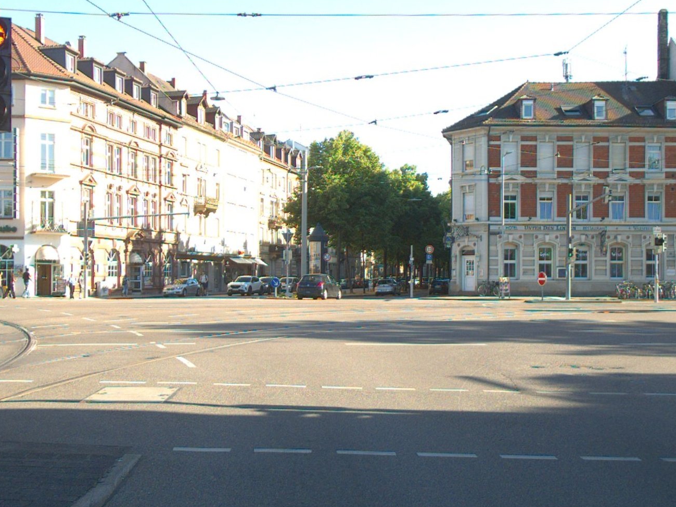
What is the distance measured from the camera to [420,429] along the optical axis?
8.07 m

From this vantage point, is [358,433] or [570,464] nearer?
[570,464]

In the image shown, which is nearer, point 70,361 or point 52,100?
point 70,361

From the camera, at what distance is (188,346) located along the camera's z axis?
15289 mm

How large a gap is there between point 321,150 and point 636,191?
25018 mm

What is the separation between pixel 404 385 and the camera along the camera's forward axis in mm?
11097

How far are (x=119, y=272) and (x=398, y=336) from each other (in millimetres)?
51147

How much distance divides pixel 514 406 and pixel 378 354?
17.6 ft

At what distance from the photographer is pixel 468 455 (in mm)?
7081

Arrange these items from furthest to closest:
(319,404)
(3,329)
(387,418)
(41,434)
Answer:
(3,329) > (319,404) > (387,418) > (41,434)

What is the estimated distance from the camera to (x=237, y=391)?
10141 millimetres

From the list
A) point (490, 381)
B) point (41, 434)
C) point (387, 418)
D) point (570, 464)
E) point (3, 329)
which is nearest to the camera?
point (570, 464)

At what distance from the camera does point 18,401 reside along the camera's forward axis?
8978mm

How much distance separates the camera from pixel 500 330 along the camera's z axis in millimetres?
20687

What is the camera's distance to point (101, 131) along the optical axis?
2479 inches

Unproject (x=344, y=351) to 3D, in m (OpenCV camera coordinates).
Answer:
(0.12, 1.69, 15.28)

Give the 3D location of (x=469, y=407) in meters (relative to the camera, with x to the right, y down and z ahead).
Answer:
(1.45, 1.63, 9.33)

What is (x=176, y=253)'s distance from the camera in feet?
248

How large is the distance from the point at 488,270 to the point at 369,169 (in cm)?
1607

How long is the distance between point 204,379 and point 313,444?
4071 mm

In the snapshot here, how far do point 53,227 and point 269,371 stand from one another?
162 ft

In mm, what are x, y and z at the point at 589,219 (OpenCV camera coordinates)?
(17357, -2251, 58687)

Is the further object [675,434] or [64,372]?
[64,372]
